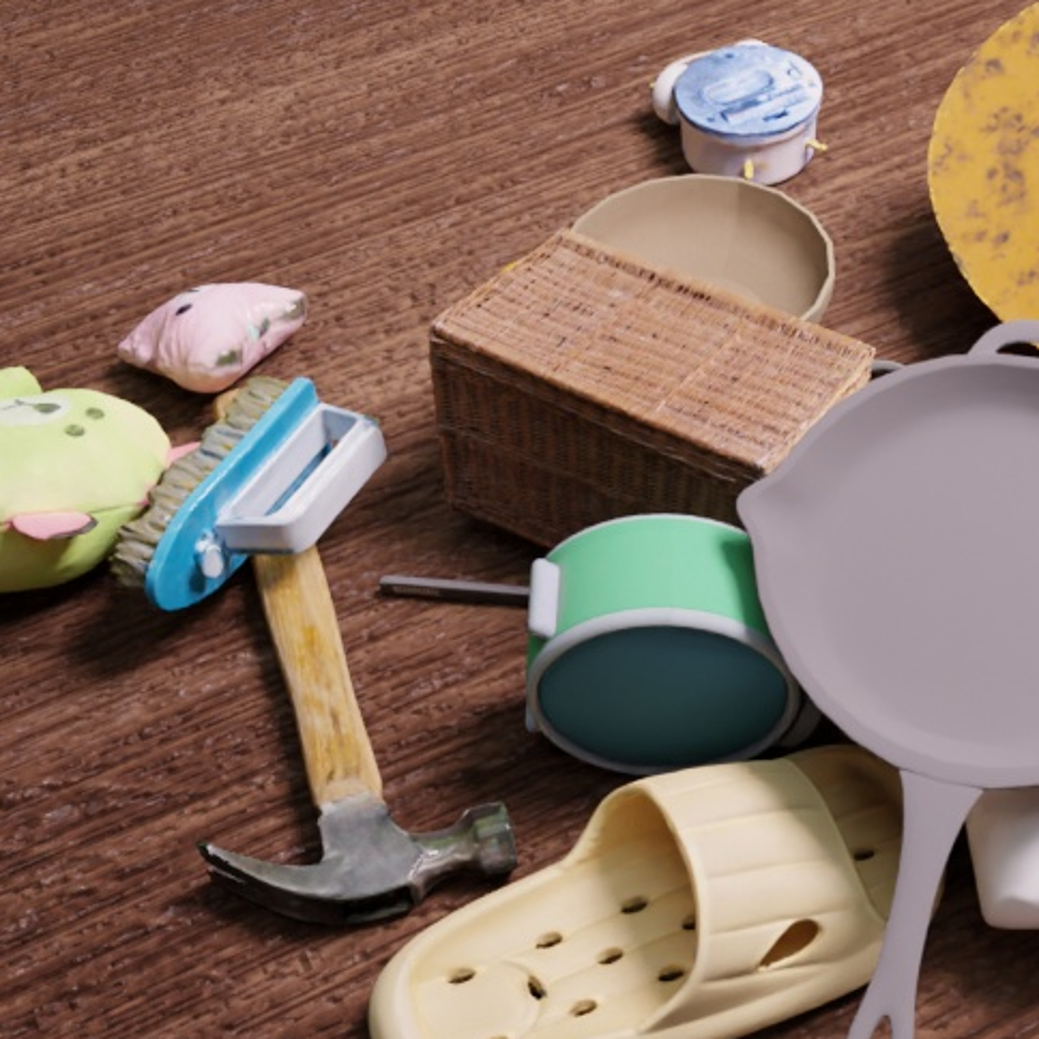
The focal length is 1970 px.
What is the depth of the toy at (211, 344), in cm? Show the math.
Edge pixels: (117, 350), (305, 295)
True span across the line of sight ≈ 10.8 cm
Span in the image = sqrt((305 - 117)^2 + (350 - 295)^2) = 196 px
Depth = focal length * true span / span in the image = 1970 * 10.8 / 196 = 108.6 cm
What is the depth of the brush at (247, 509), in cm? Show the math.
Edge pixels: (331, 403), (155, 607)
True span across the line of sight ≈ 13.0 cm
Span in the image = sqrt((331 - 155)^2 + (607 - 403)^2) = 269 px
Depth = focal length * true span / span in the image = 1970 * 13.0 / 269 = 95.2 cm
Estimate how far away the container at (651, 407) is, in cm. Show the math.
Edge pixels: (429, 365), (873, 365)
True span across the line of sight ≈ 21.8 cm
Span in the image = 873 - 429 = 444 px
Depth = focal length * true span / span in the image = 1970 * 21.8 / 444 = 96.7 cm
